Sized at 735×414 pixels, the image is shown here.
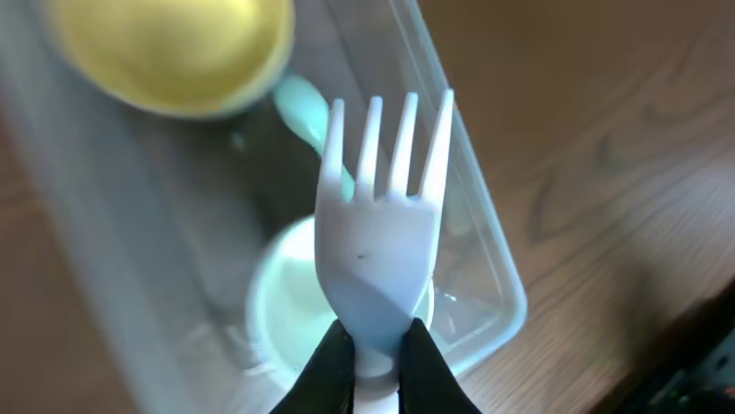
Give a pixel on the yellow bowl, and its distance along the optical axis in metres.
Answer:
(172, 52), 0.219 metres

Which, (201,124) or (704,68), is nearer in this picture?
(201,124)

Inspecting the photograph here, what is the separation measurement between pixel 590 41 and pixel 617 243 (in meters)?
0.184

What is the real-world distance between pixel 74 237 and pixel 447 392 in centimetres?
26.5

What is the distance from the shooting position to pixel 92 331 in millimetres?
235

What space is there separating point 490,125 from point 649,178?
171mm

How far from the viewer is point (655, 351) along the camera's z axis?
342 millimetres

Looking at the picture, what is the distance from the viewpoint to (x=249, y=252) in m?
0.259

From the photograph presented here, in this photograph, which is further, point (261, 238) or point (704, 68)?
point (704, 68)

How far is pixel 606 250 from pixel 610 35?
0.197 metres

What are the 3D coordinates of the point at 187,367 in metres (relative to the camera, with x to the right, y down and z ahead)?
(-0.123, 0.107, 0.249)

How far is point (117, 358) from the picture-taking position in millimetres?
239

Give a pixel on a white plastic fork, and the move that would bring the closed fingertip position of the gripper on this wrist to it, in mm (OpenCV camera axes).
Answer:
[377, 235], offset (3, -27, 0)

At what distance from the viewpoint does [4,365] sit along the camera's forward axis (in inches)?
8.82

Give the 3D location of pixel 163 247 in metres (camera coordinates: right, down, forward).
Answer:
(-0.138, 0.027, 0.246)

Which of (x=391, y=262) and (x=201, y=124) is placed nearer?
(x=391, y=262)

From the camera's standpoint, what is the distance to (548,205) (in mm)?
319

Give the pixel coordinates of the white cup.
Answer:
[281, 316]

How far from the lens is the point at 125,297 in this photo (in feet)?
0.788

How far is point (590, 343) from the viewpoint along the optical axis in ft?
1.069
